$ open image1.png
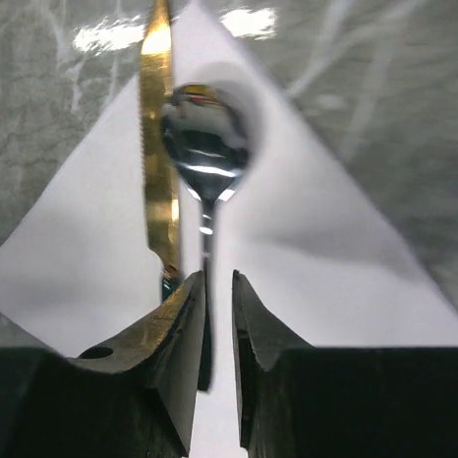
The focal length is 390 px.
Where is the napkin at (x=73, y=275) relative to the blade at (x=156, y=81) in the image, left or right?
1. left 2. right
1. left
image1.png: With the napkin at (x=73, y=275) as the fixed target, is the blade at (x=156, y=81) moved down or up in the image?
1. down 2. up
1. down
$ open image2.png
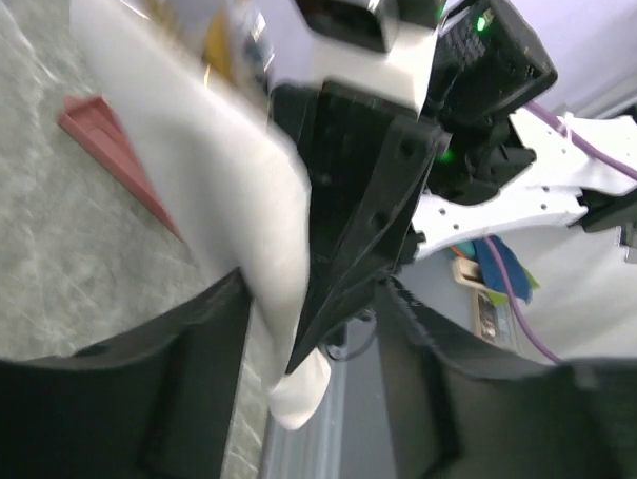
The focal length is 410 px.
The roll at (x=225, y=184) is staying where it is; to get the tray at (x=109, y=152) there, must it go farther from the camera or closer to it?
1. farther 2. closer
2. closer
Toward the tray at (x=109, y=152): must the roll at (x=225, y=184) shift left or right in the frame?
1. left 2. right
1. left
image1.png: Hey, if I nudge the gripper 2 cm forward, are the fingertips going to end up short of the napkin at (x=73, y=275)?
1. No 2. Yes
2. Yes
